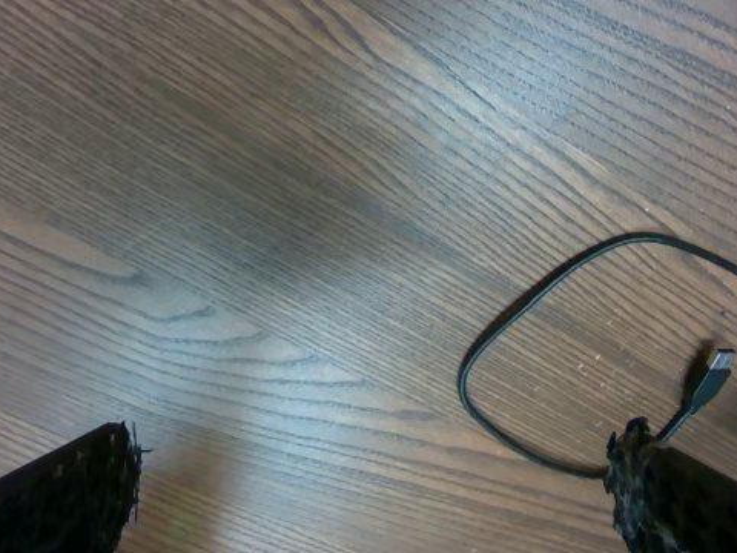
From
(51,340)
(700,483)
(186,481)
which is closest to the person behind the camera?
(700,483)

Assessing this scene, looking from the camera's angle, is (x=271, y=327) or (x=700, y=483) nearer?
(x=700, y=483)

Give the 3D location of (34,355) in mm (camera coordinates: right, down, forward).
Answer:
(-182, 43, 274)

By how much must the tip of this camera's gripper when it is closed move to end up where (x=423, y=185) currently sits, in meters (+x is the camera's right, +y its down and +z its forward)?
(0.025, -0.079, 0.149)

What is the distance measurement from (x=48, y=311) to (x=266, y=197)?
133mm

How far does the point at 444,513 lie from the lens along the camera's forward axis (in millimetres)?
325

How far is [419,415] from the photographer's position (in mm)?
295

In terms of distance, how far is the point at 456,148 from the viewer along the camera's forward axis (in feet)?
0.782

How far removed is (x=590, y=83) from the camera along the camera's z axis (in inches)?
9.00

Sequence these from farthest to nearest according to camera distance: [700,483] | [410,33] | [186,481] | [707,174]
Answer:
[186,481]
[707,174]
[410,33]
[700,483]

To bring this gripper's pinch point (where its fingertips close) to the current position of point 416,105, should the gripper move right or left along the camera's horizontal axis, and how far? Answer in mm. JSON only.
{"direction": "right", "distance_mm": 21}

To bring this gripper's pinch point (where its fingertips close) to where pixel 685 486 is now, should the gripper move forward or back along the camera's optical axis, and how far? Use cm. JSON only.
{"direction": "back", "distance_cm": 2.1}

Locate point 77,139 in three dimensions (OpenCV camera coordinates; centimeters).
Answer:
(-13.5, -6.4, 23.3)

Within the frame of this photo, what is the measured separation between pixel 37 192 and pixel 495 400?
0.868 feet

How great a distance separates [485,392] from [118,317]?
0.208m

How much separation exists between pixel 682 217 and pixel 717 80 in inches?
2.61

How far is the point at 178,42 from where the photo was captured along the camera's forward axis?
21.9 centimetres

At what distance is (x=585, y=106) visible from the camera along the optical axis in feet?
0.762

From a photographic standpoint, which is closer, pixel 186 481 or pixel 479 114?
pixel 479 114

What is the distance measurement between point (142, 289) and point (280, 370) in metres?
0.085

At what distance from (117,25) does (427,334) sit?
20.7 cm

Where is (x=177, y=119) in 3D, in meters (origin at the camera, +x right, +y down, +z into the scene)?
(-0.088, -0.072, 0.231)

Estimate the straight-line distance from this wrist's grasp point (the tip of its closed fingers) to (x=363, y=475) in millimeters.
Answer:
234

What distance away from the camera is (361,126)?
234mm

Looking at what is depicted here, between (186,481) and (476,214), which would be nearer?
(476,214)

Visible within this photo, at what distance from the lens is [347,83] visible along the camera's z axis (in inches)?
8.92

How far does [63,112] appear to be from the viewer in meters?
0.229
